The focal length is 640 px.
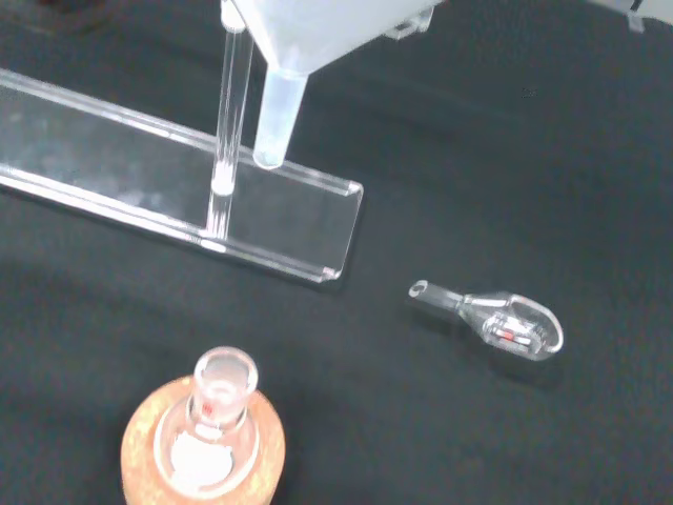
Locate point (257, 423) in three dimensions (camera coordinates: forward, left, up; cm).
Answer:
(32.7, 4.2, -8.6)

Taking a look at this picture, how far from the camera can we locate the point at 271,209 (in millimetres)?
468

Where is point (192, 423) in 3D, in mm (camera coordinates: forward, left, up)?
(308, 70, -81)

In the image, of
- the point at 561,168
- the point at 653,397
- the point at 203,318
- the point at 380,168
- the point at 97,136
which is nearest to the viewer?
the point at 203,318

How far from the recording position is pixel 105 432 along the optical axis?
13.38 inches

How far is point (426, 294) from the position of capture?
0.447m

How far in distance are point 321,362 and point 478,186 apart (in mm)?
231

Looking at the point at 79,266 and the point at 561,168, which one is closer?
the point at 79,266

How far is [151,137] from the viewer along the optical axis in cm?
48.8

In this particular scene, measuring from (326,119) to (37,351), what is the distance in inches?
11.91

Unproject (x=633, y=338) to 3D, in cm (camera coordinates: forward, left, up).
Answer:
(47.1, -21.3, -6.2)

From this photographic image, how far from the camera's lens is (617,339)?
0.466 meters

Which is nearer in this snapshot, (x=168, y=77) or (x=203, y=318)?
(x=203, y=318)

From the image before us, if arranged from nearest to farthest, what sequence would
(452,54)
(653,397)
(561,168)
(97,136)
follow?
(653,397), (97,136), (561,168), (452,54)

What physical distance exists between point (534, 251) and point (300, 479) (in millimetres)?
266

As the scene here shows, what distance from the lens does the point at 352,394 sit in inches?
15.25

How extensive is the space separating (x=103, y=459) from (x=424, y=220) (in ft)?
0.931

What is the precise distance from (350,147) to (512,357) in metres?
0.217

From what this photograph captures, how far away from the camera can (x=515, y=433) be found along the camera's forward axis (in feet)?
1.300

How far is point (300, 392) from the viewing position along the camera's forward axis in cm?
38.0

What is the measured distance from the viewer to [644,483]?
15.55 inches

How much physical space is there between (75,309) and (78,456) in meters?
0.090

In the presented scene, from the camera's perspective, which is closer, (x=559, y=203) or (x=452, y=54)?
(x=559, y=203)
